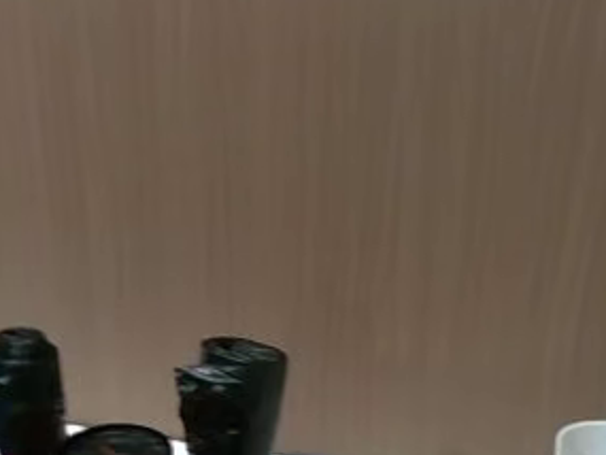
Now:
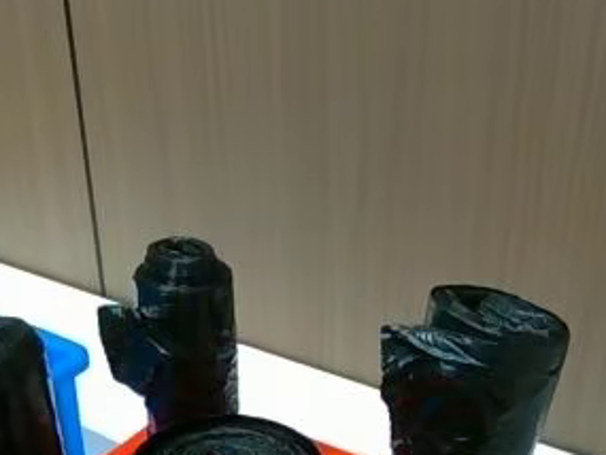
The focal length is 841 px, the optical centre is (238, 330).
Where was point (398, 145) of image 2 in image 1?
[144, 246]
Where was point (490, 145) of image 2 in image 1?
[211, 242]
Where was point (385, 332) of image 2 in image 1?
[177, 372]
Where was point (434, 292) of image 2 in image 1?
[204, 343]
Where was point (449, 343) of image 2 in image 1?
[219, 372]
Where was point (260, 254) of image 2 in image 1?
hidden
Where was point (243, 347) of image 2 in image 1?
hidden
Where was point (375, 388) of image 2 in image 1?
hidden
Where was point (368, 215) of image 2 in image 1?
[126, 300]
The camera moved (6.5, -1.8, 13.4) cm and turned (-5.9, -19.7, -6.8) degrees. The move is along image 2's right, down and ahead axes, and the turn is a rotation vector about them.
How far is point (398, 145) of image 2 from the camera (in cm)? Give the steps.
In image 1: (144, 246)
Lens distortion: small
Corrected for the turn = (144, 246) rotated by (5.9, 19.7, 6.8) degrees = (454, 160)
Shift in x = 454 − 398 = 56 px
Pixels from centre = 454 − 238 = 216 px
Depth = (focal length × move right − pixels from centre × move ahead) ÷ shift = (841 × 6.5 − 216 × 13.4) ÷ 56 = (5466.5 − 2894.4) ÷ 56 = 2572.1 ÷ 56 = 45.9 cm
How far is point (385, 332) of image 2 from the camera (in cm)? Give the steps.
In image 1: (177, 372)
Lens distortion: small
Corrected for the turn = (177, 372) rotated by (5.9, 19.7, 6.8) degrees = (472, 295)
Shift in x = 472 − 385 = 87 px
Pixels from centre = 472 − 238 = 234 px
Depth = (focal length × move right − pixels from centre × move ahead) ÷ shift = (841 × 6.5 − 234 × 13.4) ÷ 87 = (5466.5 − 3135.6) ÷ 87 = 2330.9 ÷ 87 = 26.8 cm
